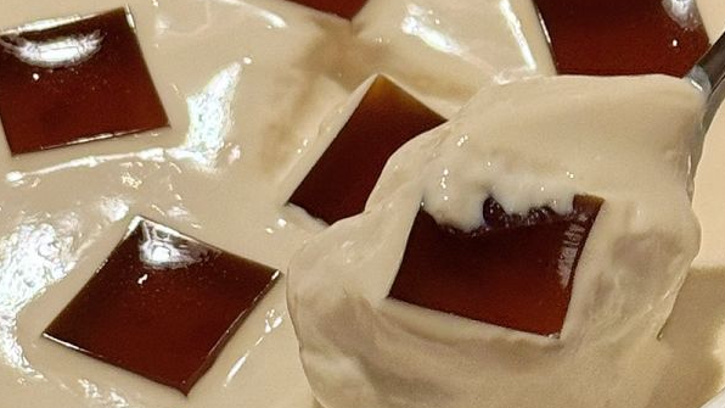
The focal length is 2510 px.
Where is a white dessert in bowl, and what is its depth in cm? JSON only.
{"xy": [279, 118], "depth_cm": 24.8}
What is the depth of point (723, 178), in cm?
24.5
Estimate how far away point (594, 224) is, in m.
0.215
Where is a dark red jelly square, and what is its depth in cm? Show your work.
Pixel: (162, 306)
Endpoints: (48, 337), (277, 274)
Size in pixels = √((277 - 48)² + (337 - 274)²) = 238 px
Real size ≈ 2.2 cm
Distance = focal length · real size / size in pixels = 2510 · 2.2 / 238 = 23.2 cm
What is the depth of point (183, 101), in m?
0.247
